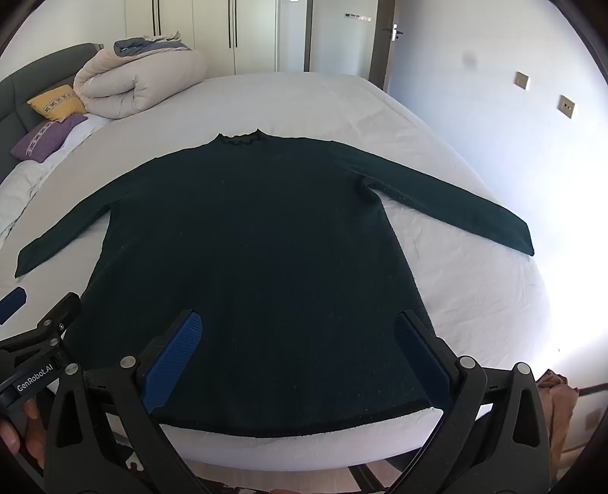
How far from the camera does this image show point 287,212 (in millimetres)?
301

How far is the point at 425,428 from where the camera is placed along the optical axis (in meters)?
0.15

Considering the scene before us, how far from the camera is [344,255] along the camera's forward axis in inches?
10.50

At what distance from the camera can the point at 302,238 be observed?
27.6cm
